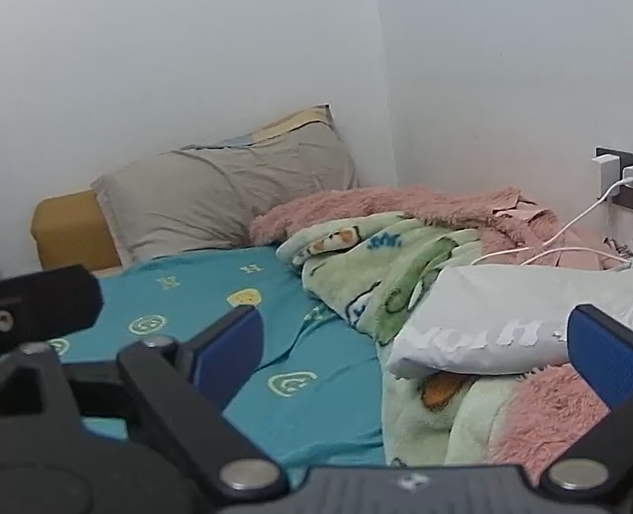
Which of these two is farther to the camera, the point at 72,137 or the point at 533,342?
the point at 72,137

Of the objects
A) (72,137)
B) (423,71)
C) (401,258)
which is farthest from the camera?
(72,137)

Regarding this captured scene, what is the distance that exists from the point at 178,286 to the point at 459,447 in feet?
2.88

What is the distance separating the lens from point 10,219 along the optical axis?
153.6 centimetres

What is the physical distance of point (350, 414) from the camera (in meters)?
0.72

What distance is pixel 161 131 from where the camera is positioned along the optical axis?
5.108ft

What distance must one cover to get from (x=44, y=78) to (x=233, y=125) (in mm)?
593

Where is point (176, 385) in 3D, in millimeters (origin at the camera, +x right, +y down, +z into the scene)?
(-22, 20, 86)

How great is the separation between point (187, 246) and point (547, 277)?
98.7 cm

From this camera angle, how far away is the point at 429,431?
20.28 inches

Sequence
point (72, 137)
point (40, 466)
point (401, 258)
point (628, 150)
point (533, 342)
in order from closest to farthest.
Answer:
point (40, 466) < point (533, 342) < point (628, 150) < point (401, 258) < point (72, 137)

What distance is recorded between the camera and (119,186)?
55.84 inches

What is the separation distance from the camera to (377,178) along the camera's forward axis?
1736mm

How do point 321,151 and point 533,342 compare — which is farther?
point 321,151

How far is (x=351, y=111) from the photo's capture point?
1.66 metres

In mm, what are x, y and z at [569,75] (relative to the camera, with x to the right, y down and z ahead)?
(404, -289, 809)

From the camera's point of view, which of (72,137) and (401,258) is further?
(72,137)

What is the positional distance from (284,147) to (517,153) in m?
0.68

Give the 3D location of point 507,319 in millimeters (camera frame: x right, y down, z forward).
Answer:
(170, 59, 485)

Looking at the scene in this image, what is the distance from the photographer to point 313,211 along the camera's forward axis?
121.0 cm

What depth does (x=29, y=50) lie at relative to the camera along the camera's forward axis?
4.629 ft

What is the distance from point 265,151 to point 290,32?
1.248ft

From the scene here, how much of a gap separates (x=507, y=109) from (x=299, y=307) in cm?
55.3
